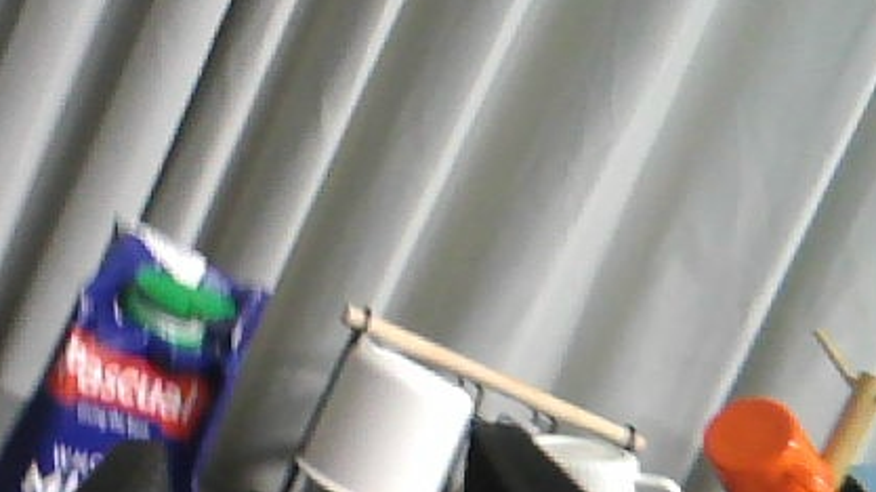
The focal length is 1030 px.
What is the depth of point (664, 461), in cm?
84.4
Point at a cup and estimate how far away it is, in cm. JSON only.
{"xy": [608, 472], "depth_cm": 67.1}
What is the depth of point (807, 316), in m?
0.865
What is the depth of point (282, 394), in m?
0.809
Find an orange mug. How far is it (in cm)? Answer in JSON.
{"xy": [765, 461], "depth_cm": 74.7}
